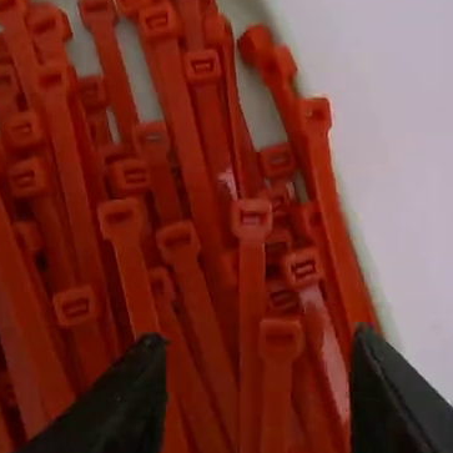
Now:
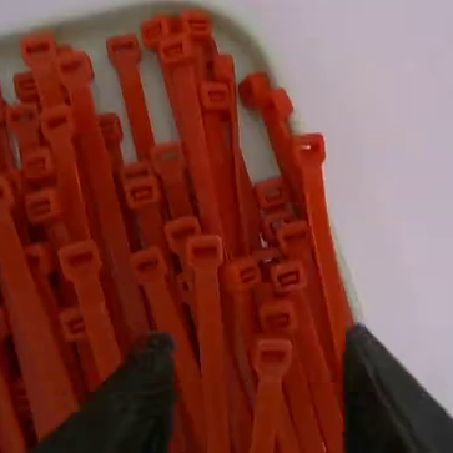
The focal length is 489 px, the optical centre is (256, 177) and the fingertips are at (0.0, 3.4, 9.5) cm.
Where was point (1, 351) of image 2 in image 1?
out of view
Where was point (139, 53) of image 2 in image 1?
[115, 16]
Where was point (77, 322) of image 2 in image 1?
[73, 306]
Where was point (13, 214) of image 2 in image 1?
out of view
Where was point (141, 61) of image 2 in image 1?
[119, 25]
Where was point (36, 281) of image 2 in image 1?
[26, 262]
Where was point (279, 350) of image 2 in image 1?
[287, 333]
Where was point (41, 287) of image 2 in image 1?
[30, 269]
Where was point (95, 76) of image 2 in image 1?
[73, 36]
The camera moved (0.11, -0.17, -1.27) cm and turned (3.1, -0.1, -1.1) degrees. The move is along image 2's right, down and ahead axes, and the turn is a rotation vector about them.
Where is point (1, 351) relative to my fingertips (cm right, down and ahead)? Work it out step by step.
Same point in image 1: out of view, so can't triangulate
Depth ≈ 11.9 cm
Right of the camera = (x - centre x) × depth / focal length = (1 - 256) × 11.9 / 489 = -6.2 cm
Down from the camera = (y - centre y) × depth / focal length = (351 - 177) × 11.9 / 489 = 4.2 cm
From the fingertips = (right, down, depth) - fingertips = (-6.2, 4.2, 11.9) - (0.0, 3.4, 9.5) = (-6.2, 0.8, 2.4) cm
Would closing now pinch that exact spot? no
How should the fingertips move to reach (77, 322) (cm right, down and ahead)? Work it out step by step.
Same point in image 1: (73, 306)
Lens distortion: small
Corrected for the turn = (73, 306) rotated by (-3.1, 0.1, 1.1) degrees = (68, 331)
Disparity in x = 68 - 77 = -9 px, too small to triangulate
Depth ≈ 11.9 cm
Right of the camera = (x - centre x) × depth / focal length = (77 - 256) × 11.9 / 489 = -4.4 cm
Down from the camera = (y - centre y) × depth / focal length = (322 - 177) × 11.9 / 489 = 3.5 cm
From the fingertips = (right, down, depth) - fingertips = (-4.4, 3.5, 11.9) - (0.0, 3.4, 9.5) = (-4.4, 0.1, 2.4) cm
Would closing now pinch that exact spot? no
